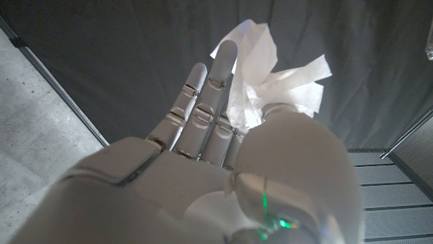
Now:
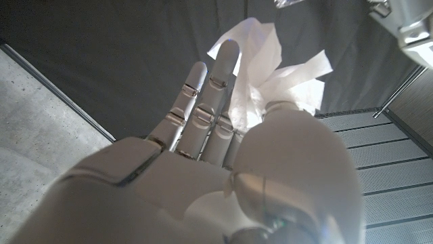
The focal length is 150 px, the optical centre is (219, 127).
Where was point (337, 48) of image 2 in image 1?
[348, 87]
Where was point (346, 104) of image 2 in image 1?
[354, 142]
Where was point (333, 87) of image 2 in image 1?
[343, 123]
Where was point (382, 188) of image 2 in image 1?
[389, 234]
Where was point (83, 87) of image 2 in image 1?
[93, 95]
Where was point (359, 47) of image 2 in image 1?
[370, 89]
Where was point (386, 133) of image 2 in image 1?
[391, 175]
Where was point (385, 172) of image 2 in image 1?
[391, 216]
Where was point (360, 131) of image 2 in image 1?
[363, 169]
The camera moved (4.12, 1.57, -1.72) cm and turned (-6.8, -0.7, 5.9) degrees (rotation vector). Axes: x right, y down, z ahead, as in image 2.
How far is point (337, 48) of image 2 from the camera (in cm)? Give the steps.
Match in image 1: (348, 87)
Lens distortion: small, but non-square pixels can throw off triangulation
Depth by eye ≈ 54.6 cm
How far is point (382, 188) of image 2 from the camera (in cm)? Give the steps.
Match in image 1: (389, 234)
Lens distortion: small, but non-square pixels can throw off triangulation
Depth by eye ≈ 110.0 cm
